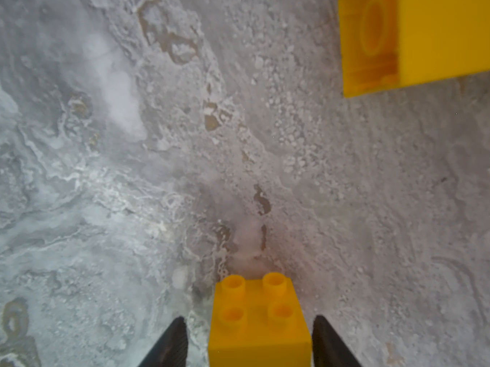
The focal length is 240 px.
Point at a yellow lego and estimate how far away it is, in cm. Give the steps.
Pixel: (259, 346)
Edge pixels: (208, 343), (311, 343)
Size in the image = 311 - 208 = 103 px
Actual size: about 3.1 cm
Depth = focal length * actual size / size in the image = 240 * 3.1 / 103 = 7.2 cm
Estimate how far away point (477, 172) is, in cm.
9.6
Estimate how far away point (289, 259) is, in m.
0.10
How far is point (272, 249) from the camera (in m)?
0.10
